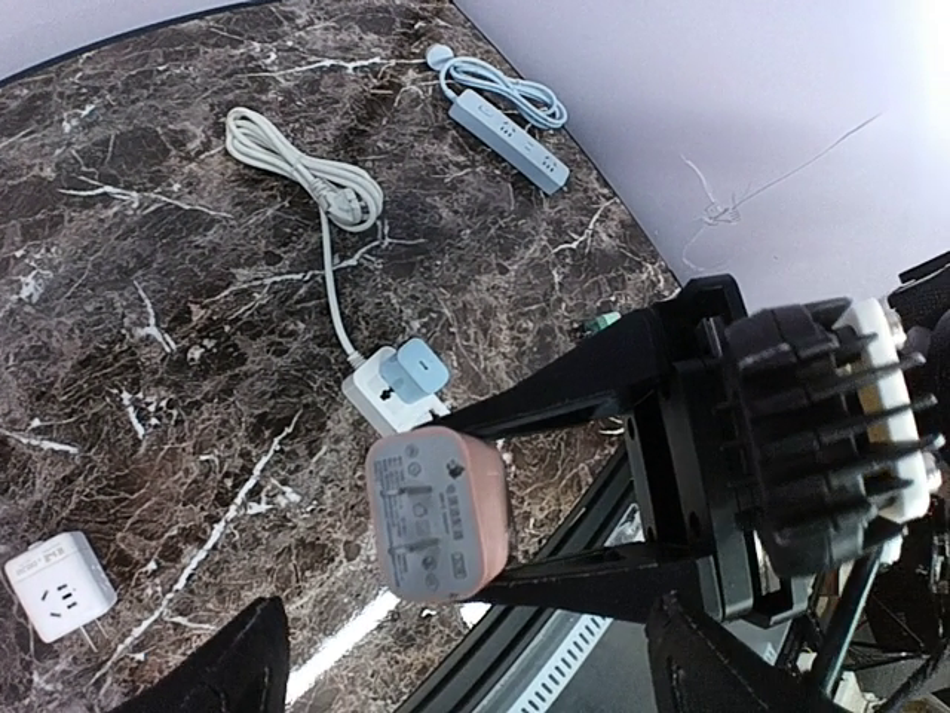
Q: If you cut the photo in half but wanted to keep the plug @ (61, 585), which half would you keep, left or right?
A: Left.
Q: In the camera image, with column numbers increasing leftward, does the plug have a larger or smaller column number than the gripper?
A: Larger.
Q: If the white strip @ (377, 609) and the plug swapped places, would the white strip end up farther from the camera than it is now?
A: No.
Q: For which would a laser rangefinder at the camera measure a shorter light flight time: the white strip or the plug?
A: The plug.
